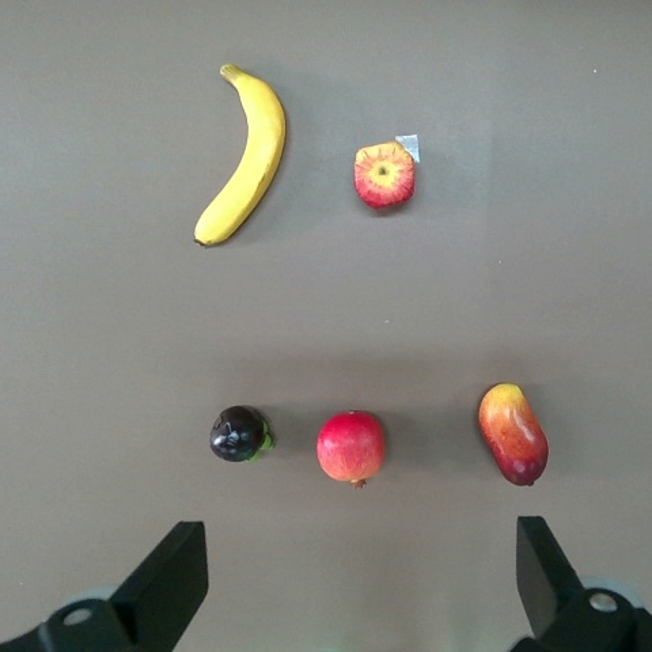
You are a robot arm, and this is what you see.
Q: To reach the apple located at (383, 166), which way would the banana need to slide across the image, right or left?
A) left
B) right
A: B
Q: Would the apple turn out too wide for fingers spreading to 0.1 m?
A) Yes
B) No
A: B
